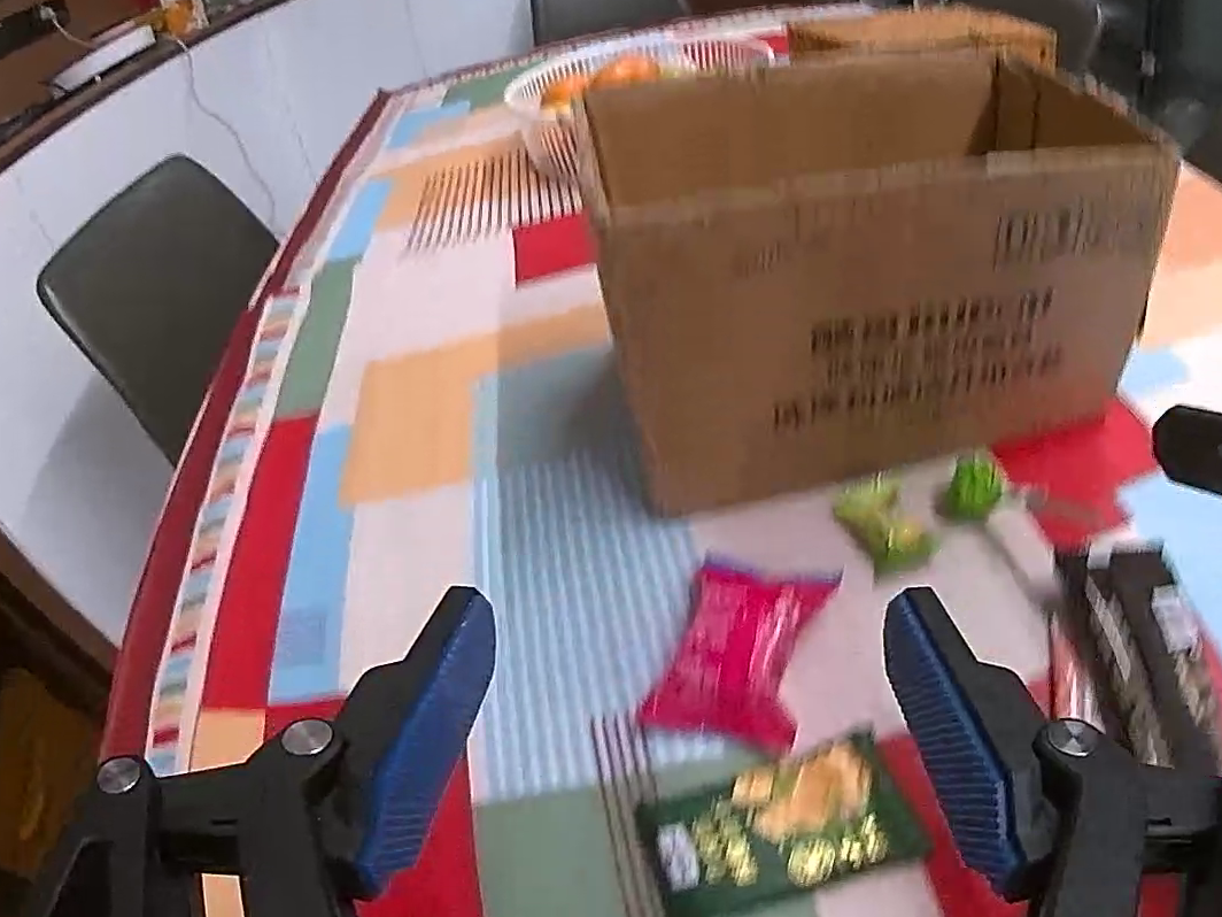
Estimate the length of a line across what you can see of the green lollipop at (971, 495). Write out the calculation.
Physical size: about 3.2 cm
Edges: (957, 523), (992, 456)
Size in pixels = sqrt((992 - 957)^2 + (523 - 456)^2) = 76 px
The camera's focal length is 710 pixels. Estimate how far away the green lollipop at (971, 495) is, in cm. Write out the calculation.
Depth = focal length * physical size / size in pixels = 710 * 3.2 / 76 = 29.9 cm
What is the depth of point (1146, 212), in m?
0.228
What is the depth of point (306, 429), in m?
0.394
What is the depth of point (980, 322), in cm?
25.6
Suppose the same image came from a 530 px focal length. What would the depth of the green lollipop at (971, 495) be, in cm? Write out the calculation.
Depth = focal length * physical size / size in pixels = 530 * 3.2 / 76 = 22.3 cm
